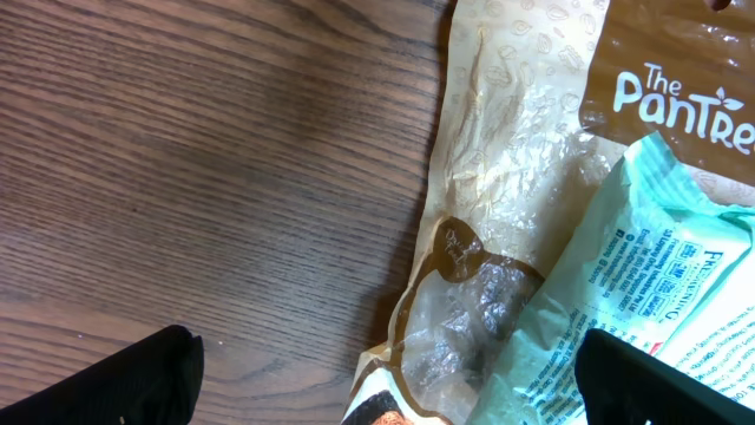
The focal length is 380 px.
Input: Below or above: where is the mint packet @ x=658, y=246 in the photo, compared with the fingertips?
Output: above
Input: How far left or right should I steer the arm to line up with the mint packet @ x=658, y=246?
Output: right 66 mm
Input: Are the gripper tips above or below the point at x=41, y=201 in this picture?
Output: below
